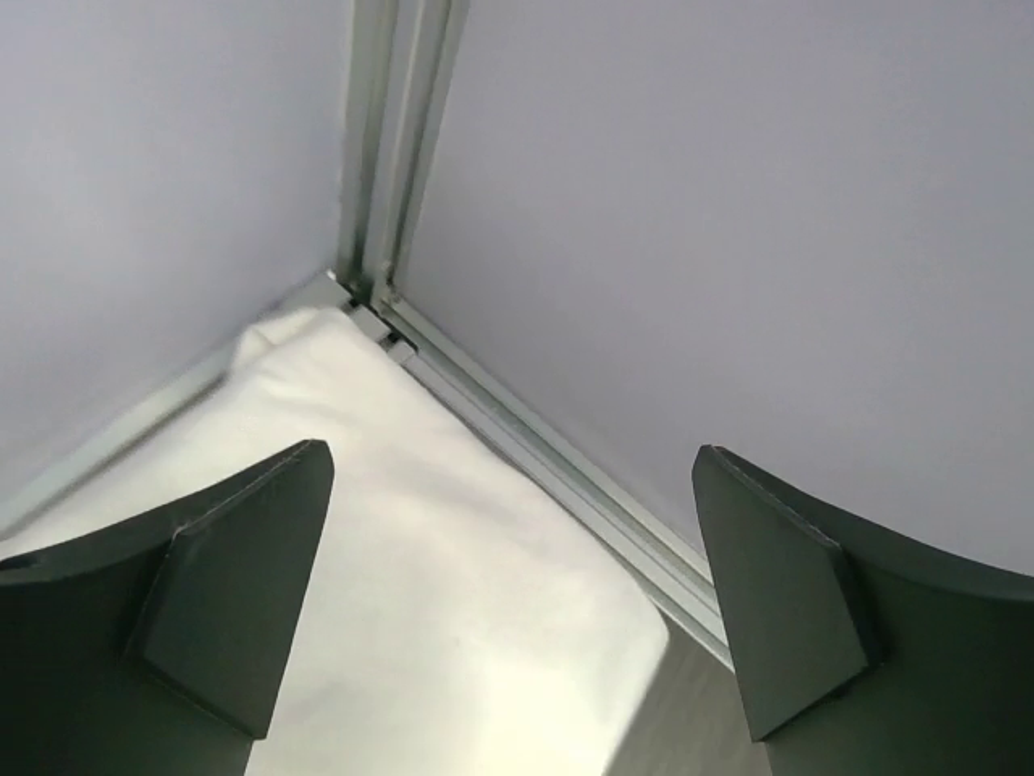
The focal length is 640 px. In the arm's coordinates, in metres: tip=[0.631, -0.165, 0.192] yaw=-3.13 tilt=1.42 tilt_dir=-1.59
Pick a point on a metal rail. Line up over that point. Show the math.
Metal rail: pixel (550, 453)
Spot straight below the gripper: (436, 599)
Offset right in the picture ≈ 0.056 m
Offset up in the picture ≈ 0.082 m
Picture right, in the arm's axes = (cos(yaw), sin(yaw)) = (cos(-3.13), sin(-3.13)) = (-1.000, -0.012)
Picture up, in the arm's axes = (-sin(yaw), cos(yaw)) = (0.012, -1.000)
Move = offset right × picture right + offset up × picture up = 0.056 × (-1.000, -0.012) + 0.082 × (0.012, -1.000) = (-0.055, -0.083) m
New position = tip + move = (0.631, -0.165) + (-0.055, -0.083) = (0.576, -0.248) m
Distance to move = √((-0.055)² + (-0.083)²) = 0.100 m
Lined up before moving (within 0.02 m)? 0.100 ≥ 0.02, so no
